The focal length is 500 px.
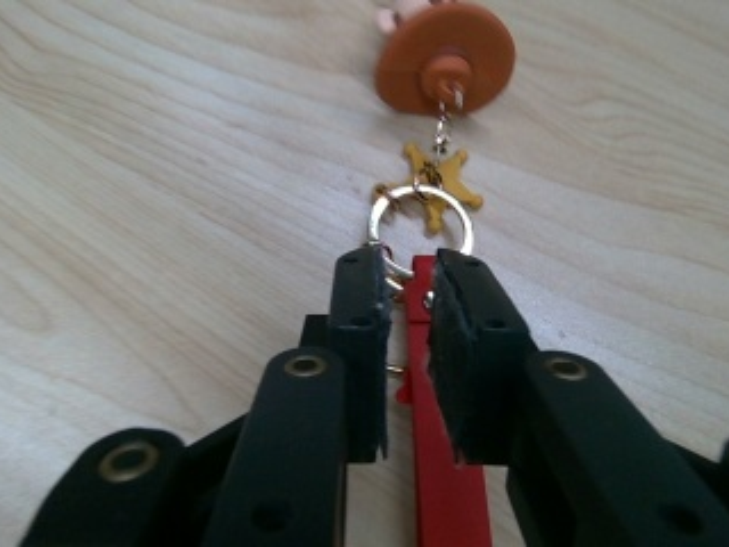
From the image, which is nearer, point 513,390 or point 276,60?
point 513,390

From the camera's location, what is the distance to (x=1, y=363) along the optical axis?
0.413ft

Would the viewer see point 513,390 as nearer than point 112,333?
Yes

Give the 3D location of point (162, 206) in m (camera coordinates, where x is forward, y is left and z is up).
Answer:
(0.143, 0.058, 0.019)

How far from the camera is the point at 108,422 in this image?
125 mm

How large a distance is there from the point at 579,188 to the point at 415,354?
0.087 metres

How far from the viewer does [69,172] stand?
14.3 cm

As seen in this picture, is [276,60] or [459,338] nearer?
[459,338]

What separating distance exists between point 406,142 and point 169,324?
3.55 inches

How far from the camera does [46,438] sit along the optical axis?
122 mm

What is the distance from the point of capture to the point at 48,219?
0.138 m

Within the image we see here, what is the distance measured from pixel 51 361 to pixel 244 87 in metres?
0.097

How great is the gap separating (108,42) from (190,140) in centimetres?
4.4

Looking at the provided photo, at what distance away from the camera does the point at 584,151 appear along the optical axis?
0.165 metres

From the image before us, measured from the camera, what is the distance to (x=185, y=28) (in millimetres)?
161

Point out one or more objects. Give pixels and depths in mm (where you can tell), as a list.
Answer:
- gold star (443,178): 154 mm
- gold ring (388,213)
- keychain (443,60): 141 mm
- red strap (443,454)

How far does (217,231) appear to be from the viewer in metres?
0.143

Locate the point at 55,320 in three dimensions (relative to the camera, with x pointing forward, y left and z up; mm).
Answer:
(130, 82, -12)
